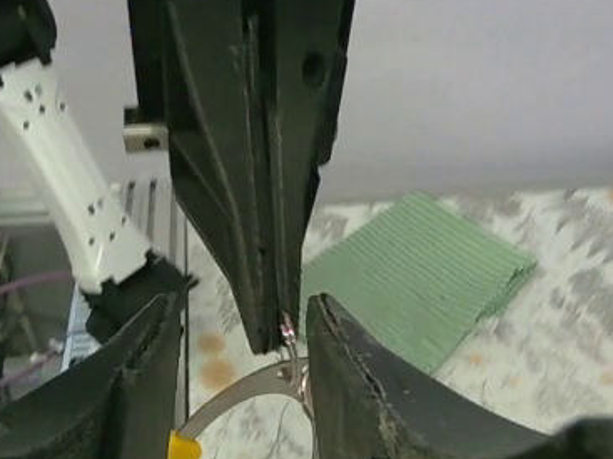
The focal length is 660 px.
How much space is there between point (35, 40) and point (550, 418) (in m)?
0.578

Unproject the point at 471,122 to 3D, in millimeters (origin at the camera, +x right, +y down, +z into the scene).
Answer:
(220, -144, 901)

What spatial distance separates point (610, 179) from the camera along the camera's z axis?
0.993m

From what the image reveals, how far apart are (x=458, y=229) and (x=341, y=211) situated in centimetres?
14.9

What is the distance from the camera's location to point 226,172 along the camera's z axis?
18.4 centimetres

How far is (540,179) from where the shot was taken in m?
0.988

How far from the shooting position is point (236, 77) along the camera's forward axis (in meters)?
0.182

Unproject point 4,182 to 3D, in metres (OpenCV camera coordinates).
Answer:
(-0.411, -0.064, 0.853)

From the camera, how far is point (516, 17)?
80.1 centimetres

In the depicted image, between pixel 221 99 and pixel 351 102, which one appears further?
pixel 351 102

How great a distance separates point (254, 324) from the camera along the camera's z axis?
188 millimetres

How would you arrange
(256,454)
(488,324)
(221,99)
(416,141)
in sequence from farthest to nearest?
(416,141), (488,324), (256,454), (221,99)

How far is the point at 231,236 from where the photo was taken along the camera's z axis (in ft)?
0.635

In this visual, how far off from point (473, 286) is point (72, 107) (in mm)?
528

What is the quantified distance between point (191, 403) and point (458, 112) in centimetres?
51.5

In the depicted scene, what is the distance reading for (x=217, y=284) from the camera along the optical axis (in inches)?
30.02

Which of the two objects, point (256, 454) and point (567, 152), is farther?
point (567, 152)

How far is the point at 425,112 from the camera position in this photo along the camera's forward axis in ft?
2.885

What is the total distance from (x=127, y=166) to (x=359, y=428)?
2.745 feet

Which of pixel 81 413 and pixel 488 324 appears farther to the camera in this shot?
pixel 488 324

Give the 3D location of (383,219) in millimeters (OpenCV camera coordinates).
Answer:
(95, -13, 837)

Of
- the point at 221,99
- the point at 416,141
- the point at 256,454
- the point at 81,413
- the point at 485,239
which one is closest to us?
the point at 81,413

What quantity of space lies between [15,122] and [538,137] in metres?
0.706
